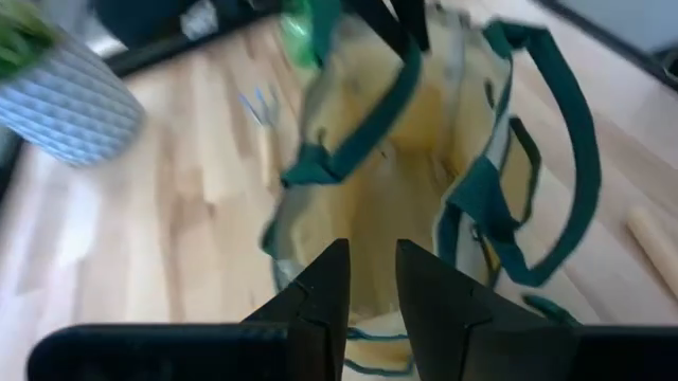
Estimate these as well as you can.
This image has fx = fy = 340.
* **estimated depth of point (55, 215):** 0.408 m
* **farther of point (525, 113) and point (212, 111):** point (212, 111)
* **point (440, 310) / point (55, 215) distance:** 0.498 m
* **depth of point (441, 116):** 0.282 m
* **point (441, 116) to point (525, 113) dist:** 0.110 m
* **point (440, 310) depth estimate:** 0.069 m
